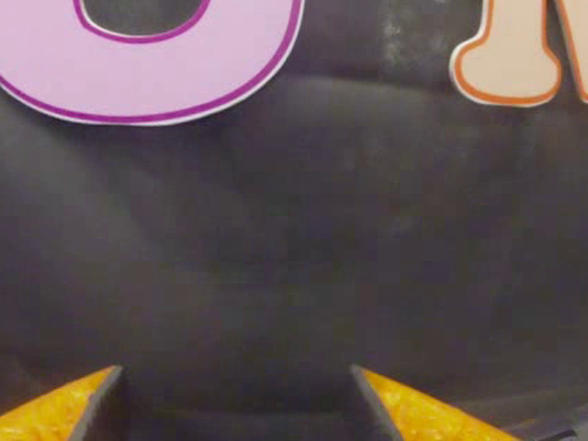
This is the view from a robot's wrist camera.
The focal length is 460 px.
more distant: the spot at pixel (17, 433) or the black cloth wall located at (243, 239) ... The black cloth wall located at (243, 239)
more distant: the spot at pixel (536, 396) or the spot at pixel (522, 30) ... The spot at pixel (536, 396)
more distant: the spot at pixel (223, 420) or the spot at pixel (221, 209) ... The spot at pixel (223, 420)
the spot at pixel (49, 332) to the black cloth wall located at (243, 239) straight line ... 218 millimetres
